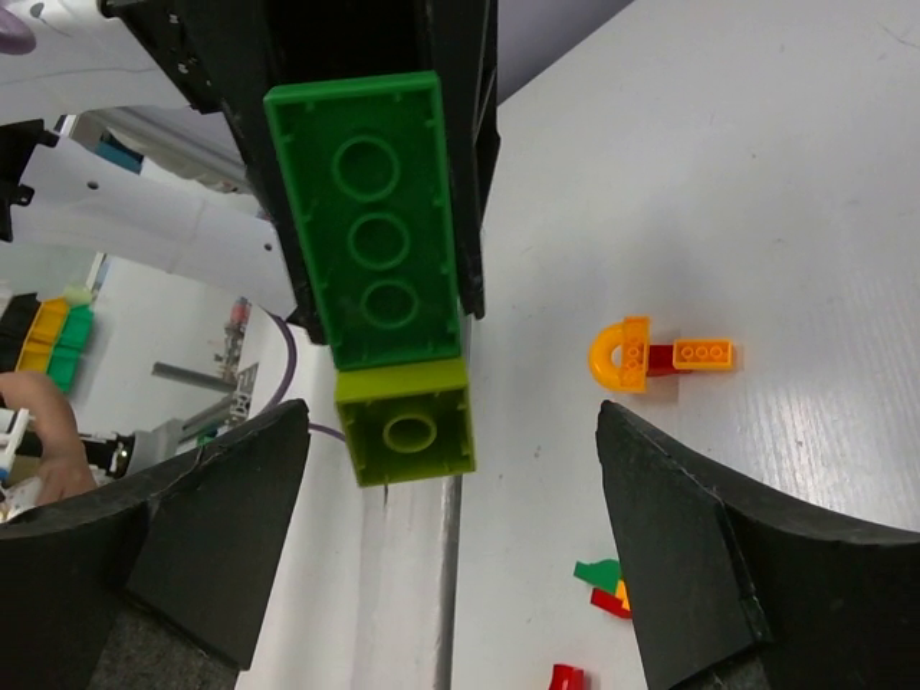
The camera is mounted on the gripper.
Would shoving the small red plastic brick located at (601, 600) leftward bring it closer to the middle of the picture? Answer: Yes.
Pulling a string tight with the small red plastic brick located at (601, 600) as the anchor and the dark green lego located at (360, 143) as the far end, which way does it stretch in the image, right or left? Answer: Left.
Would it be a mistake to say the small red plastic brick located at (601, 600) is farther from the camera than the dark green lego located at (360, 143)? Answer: No.
